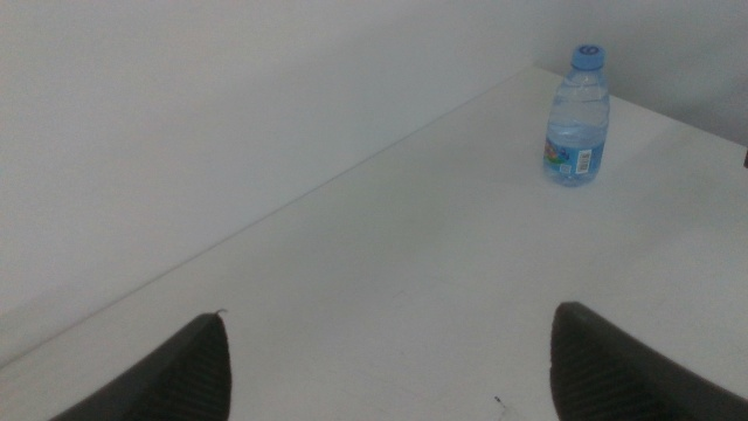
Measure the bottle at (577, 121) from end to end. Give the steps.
Real size ≈ 16.0 cm
Edge pixels: (565, 185), (593, 45)
Size in pixels = √((593 − 565)² + (185 − 45)²) = 143 px
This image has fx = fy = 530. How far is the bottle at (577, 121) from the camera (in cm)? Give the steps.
Depth = focal length × real size / size in pixels = 530 × 16.0 / 143 = 59.3 cm
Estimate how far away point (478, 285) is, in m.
0.54
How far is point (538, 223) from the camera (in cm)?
59.0
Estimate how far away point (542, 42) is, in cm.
81.9
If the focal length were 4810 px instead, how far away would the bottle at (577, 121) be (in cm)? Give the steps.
Depth = focal length × real size / size in pixels = 4810 × 16.0 / 143 = 538.2 cm
